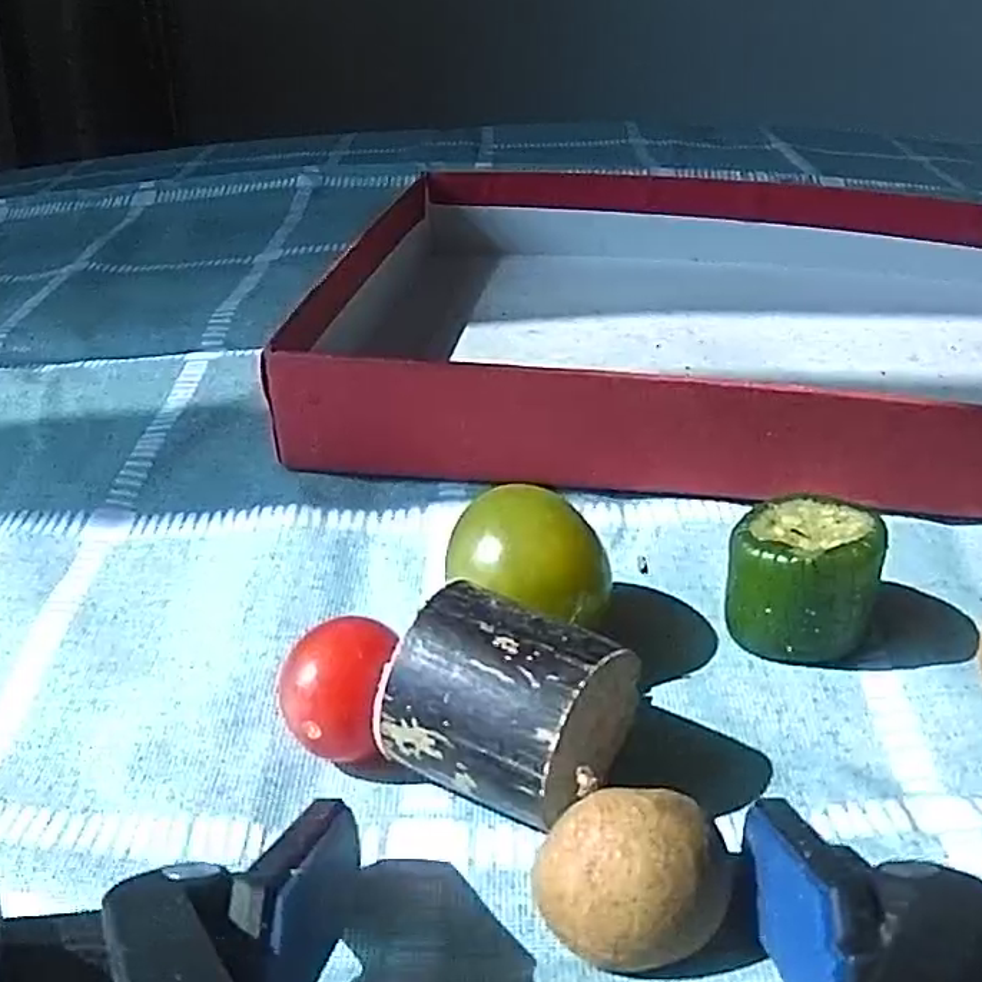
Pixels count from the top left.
[request] Comparing closeness to the camera, which of these claims is accurate: the tan round fruit located at (630, 878) is nearer or the red box lid located at (813, 438) is nearer?
[reply] the tan round fruit is nearer
[request] If a waterline drawn on the image rose steadily from its bottom edge, which of the red box lid located at (813, 438) or the tan round fruit located at (630, 878) would it reach last?
[reply] the red box lid
[request] Which way could the tan round fruit located at (630, 878) slide in the image and risk hitting the red box lid located at (813, 438), left or right?
[reply] right
[request] In a mirror-image copy of this picture, where would the tan round fruit located at (630, 878) be relative to the red box lid located at (813, 438): left or right?
[reply] right
